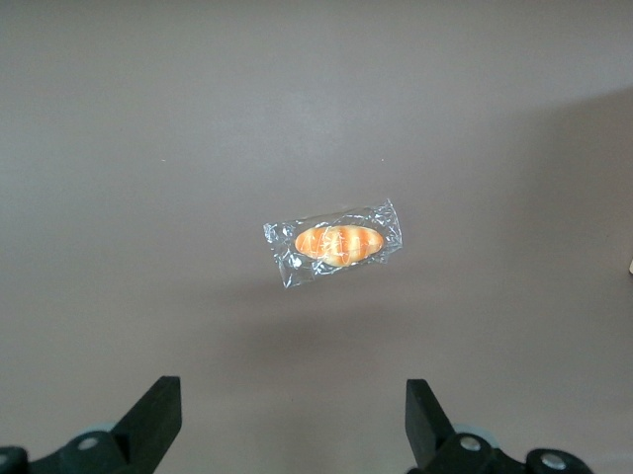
How much distance separates the camera from point 610,211?
(A) 33.1 cm
(B) 61.6 cm
-> (B) 61.6 cm
How much distance separates the camera from point 539,256?
(A) 110.6 cm
(B) 35.1 cm
(C) 62.3 cm
(D) 19.7 cm
-> (C) 62.3 cm
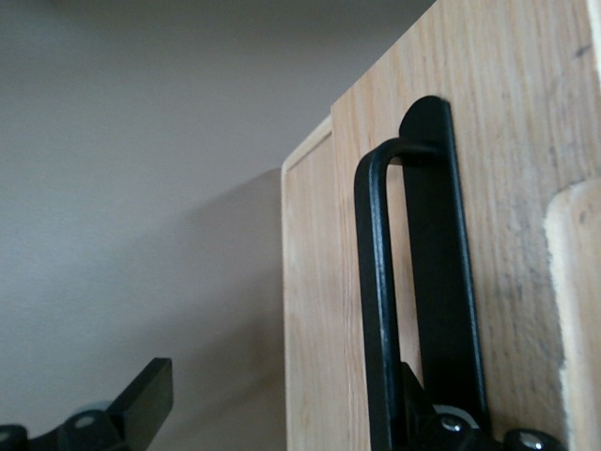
How much distance separates the camera from point 4,180?
(A) 31.1 cm
(B) 14.3 cm
-> (A) 31.1 cm
How much distance separates the camera from point 9,199?
(A) 31.0 cm
(B) 48.3 cm
-> (A) 31.0 cm
